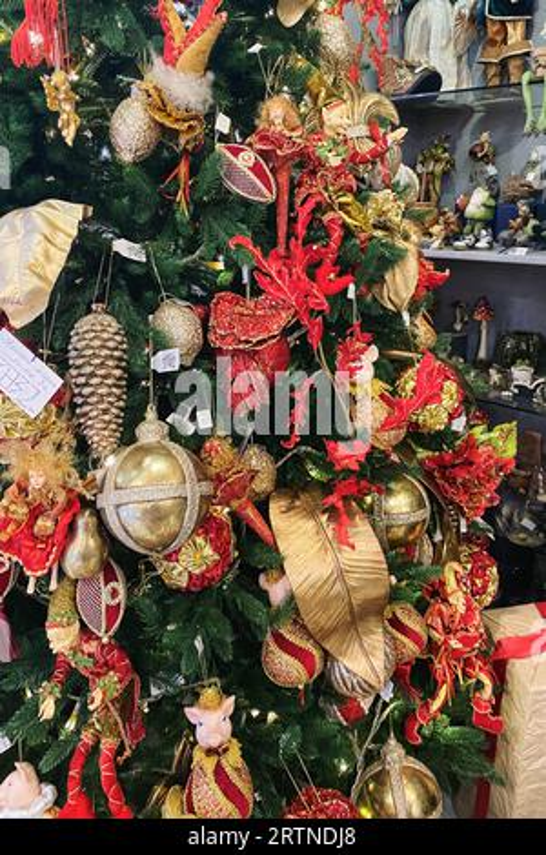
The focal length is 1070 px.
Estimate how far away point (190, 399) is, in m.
1.034
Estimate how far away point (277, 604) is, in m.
1.043
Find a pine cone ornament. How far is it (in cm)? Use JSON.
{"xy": [99, 379], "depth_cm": 96.6}
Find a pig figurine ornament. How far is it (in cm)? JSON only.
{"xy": [213, 766], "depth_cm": 100.1}
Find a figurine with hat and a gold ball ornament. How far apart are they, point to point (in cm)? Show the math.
Figurine with hat: pixel (102, 684), depth ≈ 98.1 cm
Gold ball ornament: pixel (153, 492), depth ≈ 91.4 cm
Offset in the image plane ≈ 18.8 cm
Depth offset = 98.1 − 91.4 = 6.7 cm
Distance = √(offset in the image plane² + depth offset²) = √(18.8² + 6.7²) = 20.0 cm
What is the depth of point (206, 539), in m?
0.968
